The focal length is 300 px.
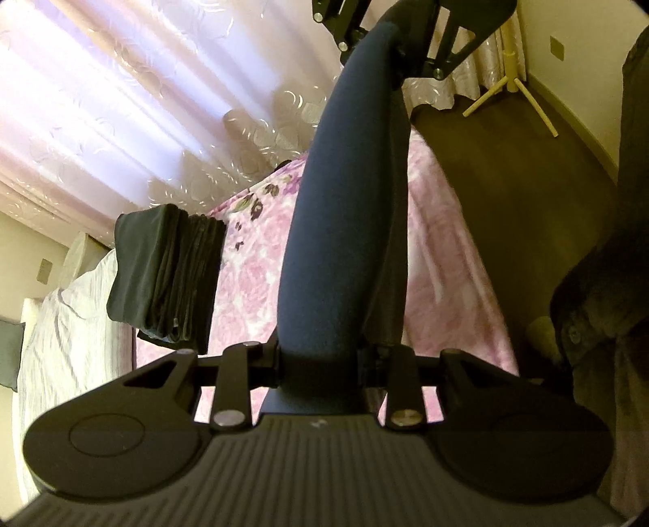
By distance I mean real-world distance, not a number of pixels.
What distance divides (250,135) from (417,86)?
0.80 meters

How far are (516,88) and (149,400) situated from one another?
1.57m

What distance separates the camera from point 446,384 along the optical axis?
0.257 ft

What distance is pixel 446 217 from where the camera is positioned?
0.47m

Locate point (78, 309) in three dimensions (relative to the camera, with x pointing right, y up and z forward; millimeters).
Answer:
(-933, -206, 886)

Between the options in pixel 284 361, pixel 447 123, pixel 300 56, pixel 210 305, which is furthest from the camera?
pixel 447 123

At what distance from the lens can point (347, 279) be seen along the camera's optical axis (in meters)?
0.11

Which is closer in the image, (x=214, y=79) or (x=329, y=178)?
(x=329, y=178)

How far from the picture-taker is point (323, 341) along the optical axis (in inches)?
4.34

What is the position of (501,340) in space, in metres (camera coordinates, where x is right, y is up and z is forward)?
(0.267, -0.122, 0.369)

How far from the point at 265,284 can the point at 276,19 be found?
88.8 cm

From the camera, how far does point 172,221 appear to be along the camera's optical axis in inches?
24.57

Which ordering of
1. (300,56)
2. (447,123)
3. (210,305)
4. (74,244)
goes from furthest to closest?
1. (74,244)
2. (447,123)
3. (300,56)
4. (210,305)

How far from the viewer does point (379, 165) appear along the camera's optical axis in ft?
0.39

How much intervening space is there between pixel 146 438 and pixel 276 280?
575 millimetres

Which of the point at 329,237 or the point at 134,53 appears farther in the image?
the point at 134,53

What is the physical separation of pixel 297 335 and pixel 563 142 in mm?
1403

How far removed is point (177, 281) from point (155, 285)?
5.6 cm

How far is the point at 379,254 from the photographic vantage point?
4.61 inches

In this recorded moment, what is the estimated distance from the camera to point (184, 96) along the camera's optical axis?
95.9cm

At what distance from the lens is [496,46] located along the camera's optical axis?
0.86 metres

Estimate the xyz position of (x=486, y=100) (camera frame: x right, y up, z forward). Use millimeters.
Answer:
(803, 749, 1139)
